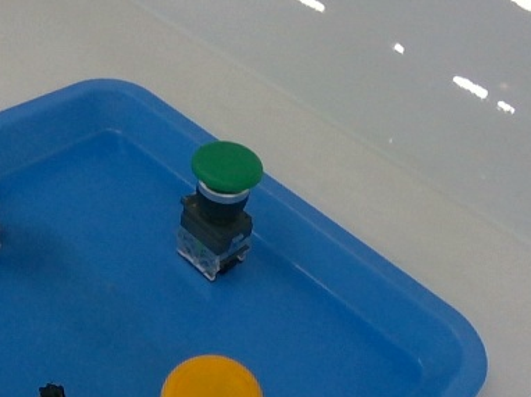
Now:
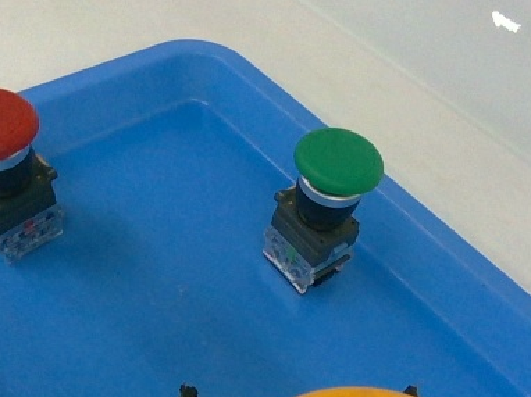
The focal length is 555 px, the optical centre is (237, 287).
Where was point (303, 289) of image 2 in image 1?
[212, 277]
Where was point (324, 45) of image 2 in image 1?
[221, 78]
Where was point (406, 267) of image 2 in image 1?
[297, 253]
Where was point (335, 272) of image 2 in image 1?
[238, 261]
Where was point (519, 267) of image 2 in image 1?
[392, 248]
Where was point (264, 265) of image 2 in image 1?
[179, 261]
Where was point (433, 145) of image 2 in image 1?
[318, 155]
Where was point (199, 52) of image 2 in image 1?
[110, 88]
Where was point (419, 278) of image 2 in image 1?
[308, 261]
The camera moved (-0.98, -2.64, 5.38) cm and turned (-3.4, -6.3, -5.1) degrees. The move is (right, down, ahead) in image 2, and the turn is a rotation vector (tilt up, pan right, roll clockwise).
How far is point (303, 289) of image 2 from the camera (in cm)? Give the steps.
In image 1: (212, 277)
Lens distortion: small
Corrected for the turn = (212, 277) rotated by (3.4, 6.3, 5.1) degrees = (276, 244)
Shift in y = 244 - 289 = -45 px
Pixels from centre = 244 - 287 = -43 px
Depth = (focal length × move down - pixels from centre × move ahead) / shift = (555 × (-2.64) - (-43) × 5.38) / (-45) = (-1465.2 - (-231.34)) / (-45) = -1233.86 / (-45) = 27.4 cm
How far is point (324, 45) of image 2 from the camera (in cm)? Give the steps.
In image 1: (221, 78)
Lens distortion: small
Corrected for the turn = (221, 78) rotated by (3.4, 6.3, 5.1) degrees = (303, 41)
Shift in x = 303 - 324 = -21 px
Pixels from centre = 303 - 237 = 66 px
Depth = (focal length × move right - pixels from centre × move ahead) / shift = (555 × (-0.98) - 66 × 5.38) / (-21) = (-543.9 - 355.08) / (-21) = -898.98 / (-21) = 42.8 cm
